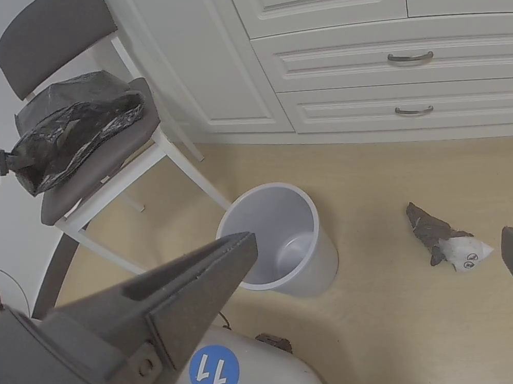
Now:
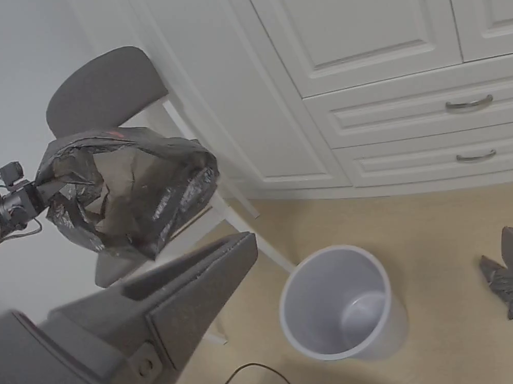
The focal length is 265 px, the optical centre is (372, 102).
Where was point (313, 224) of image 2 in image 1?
[255, 168]
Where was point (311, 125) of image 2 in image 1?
[257, 67]
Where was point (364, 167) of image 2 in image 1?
[306, 113]
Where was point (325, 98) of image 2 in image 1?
[272, 40]
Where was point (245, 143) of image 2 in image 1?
[192, 83]
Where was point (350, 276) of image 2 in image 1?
[285, 215]
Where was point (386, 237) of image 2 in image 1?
[324, 182]
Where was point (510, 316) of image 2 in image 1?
[432, 262]
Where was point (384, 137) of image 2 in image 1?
[327, 84]
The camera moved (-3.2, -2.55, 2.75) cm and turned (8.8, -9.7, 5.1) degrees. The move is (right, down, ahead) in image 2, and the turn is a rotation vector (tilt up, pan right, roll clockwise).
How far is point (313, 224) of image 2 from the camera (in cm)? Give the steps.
In image 1: (255, 168)
Lens distortion: too large to triangulate
Estimated depth: about 87.4 cm
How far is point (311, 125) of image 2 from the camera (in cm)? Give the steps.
In image 1: (257, 67)
Lens distortion: too large to triangulate
Estimated depth: about 72.1 cm
